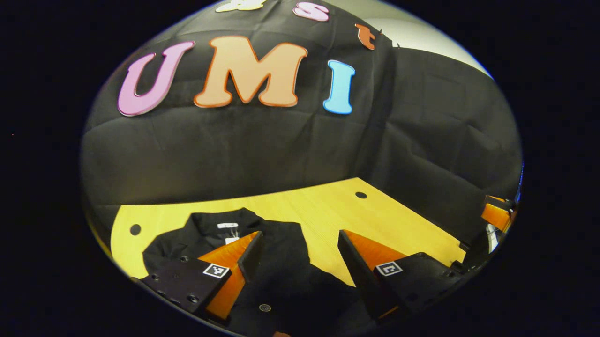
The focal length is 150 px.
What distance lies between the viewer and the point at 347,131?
549 mm

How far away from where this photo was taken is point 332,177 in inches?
25.87

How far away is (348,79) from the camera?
430 mm

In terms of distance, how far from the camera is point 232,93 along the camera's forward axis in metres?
0.337

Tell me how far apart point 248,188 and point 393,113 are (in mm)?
666

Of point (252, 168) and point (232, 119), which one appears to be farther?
point (252, 168)

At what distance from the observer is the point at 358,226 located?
1.181 ft

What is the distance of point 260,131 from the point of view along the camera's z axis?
433 millimetres

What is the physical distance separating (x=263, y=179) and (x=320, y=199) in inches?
8.42

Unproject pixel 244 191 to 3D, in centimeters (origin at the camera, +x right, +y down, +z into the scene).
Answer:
(-19.3, 8.4, 49.1)

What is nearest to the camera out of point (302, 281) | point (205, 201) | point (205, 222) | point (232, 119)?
point (302, 281)

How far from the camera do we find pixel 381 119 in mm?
517

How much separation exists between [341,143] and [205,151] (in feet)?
1.626

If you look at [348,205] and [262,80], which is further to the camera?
[348,205]

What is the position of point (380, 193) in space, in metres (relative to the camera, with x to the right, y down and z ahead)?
(0.334, 0.110, 0.546)

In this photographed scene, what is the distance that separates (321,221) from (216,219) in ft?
0.923

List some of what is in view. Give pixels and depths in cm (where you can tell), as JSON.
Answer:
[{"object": "tabletop", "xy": [135, 230]}, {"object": "black garment", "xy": [281, 281]}, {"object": "yellow wooden table", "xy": [328, 210], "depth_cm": 42.7}]

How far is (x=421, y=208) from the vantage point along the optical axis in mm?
515
